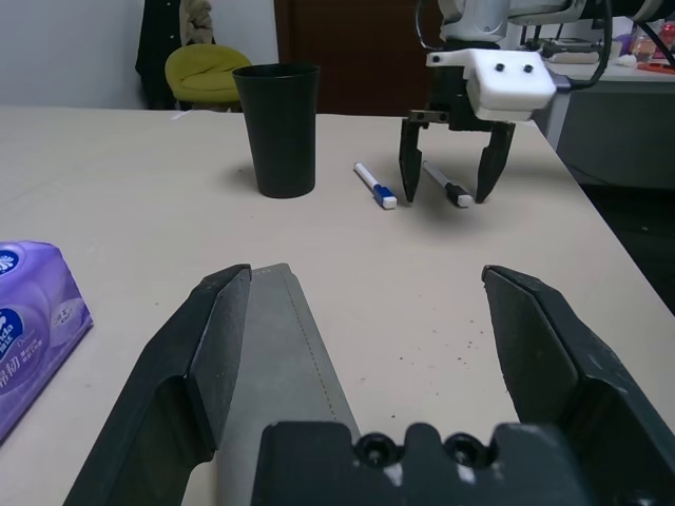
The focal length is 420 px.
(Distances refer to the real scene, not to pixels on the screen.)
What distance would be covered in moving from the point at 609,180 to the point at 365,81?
4.830ft

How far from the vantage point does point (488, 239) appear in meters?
0.341

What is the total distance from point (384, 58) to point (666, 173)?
161.8 centimetres

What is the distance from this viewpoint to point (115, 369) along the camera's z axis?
0.760 ft

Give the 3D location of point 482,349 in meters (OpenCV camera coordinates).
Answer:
(0.083, 0.057, 0.237)

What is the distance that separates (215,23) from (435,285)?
2.180 m

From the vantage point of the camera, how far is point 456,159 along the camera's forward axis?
504mm

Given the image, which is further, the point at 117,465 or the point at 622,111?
the point at 622,111

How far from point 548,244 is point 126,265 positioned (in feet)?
1.109

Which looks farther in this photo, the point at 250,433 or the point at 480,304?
the point at 480,304

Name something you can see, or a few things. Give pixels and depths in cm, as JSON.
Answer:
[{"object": "blue-capped pen", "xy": [375, 186], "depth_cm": 42.1}, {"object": "yellow chair", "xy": [206, 72], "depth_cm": 162.0}]

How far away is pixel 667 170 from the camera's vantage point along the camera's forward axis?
198.1 cm

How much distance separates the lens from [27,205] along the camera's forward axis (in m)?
0.426

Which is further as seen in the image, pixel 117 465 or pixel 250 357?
pixel 250 357

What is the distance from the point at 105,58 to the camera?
6.133ft

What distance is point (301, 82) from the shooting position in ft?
1.190

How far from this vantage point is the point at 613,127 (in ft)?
6.323

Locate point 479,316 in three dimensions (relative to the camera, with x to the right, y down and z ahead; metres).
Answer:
(0.089, 0.041, 0.261)
